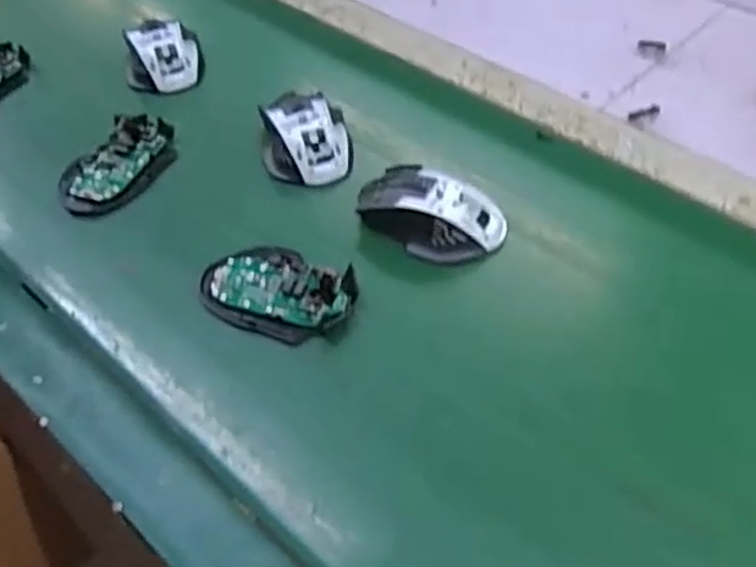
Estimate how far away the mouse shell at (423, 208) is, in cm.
59.8
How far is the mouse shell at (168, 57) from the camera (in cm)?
75.7
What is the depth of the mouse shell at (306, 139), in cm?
66.4
